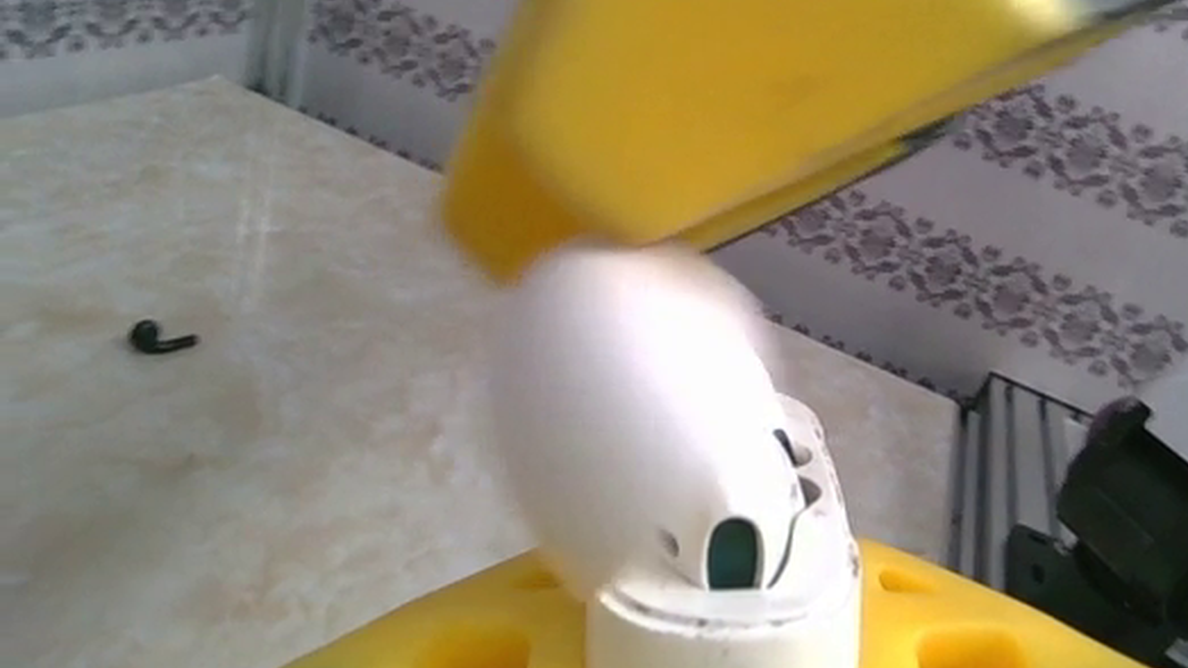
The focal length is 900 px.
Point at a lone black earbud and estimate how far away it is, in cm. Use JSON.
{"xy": [146, 337], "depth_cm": 46.4}
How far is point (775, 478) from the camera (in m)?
0.063
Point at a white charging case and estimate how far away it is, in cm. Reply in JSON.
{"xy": [721, 650], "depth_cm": 5.7}
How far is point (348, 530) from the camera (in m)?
0.406
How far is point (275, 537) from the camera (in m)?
0.391
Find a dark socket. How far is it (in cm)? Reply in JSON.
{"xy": [737, 553], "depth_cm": 6.1}
